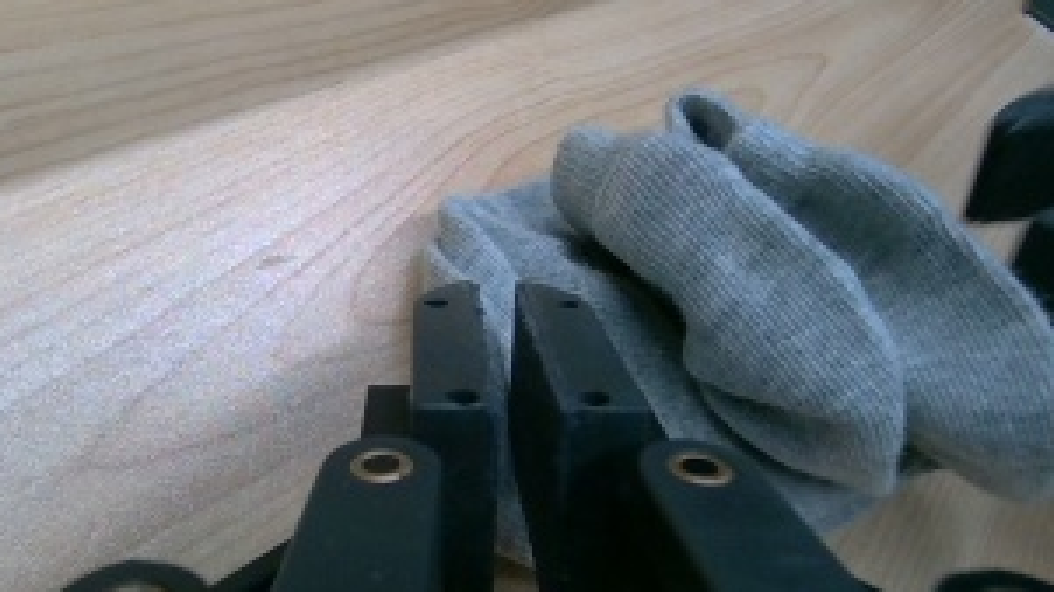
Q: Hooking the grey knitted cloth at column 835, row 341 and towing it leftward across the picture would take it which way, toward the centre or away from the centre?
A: Toward the centre.
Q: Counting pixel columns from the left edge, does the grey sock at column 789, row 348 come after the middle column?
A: Yes.
